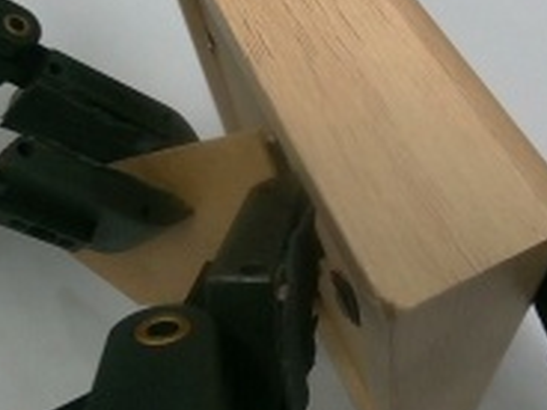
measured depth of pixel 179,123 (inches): 6
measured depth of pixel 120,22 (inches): 11
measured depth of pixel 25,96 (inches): 6
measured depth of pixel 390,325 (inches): 3
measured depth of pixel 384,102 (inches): 3
